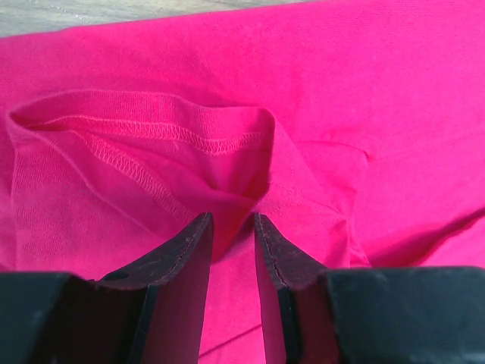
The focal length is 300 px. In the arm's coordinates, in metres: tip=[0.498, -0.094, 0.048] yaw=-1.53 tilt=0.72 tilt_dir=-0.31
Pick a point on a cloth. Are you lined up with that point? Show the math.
Cloth: at (329, 117)
Going straight down, the gripper lands at: (224, 208)
Offset right in the image ≈ 0.063 m
Offset up in the image ≈ 0.049 m
Image right, in the arm's axes = (cos(yaw), sin(yaw)) = (cos(-1.53), sin(-1.53)) = (0.041, -0.999)
Image up, in the arm's axes = (-sin(yaw), cos(yaw)) = (0.999, 0.041)
Move = offset right * image right + offset up * image up = 0.063 * (0.041, -0.999) + 0.049 * (0.999, 0.041) = (0.052, -0.061) m
Goal = tip + move = (0.498, -0.094) + (0.052, -0.061) = (0.550, -0.155) m
Distance to move = sqrt(0.052^2 + (-0.061)^2) = 0.080 m
Lined up (within 0.02 m)? 0.080 >= 0.02, so no
